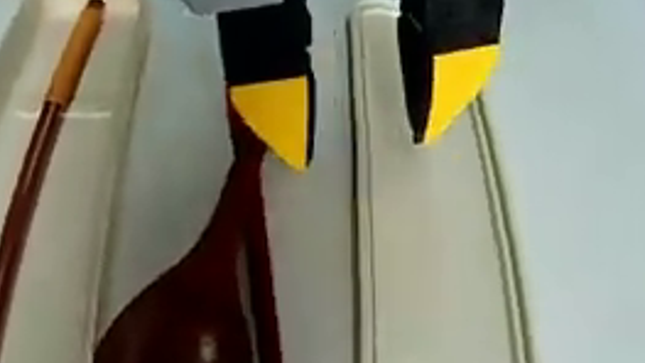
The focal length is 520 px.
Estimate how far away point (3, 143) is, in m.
0.161
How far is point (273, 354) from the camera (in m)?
0.136
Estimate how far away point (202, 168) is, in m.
0.167
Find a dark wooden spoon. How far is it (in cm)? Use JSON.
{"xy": [170, 361], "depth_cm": 12.0}
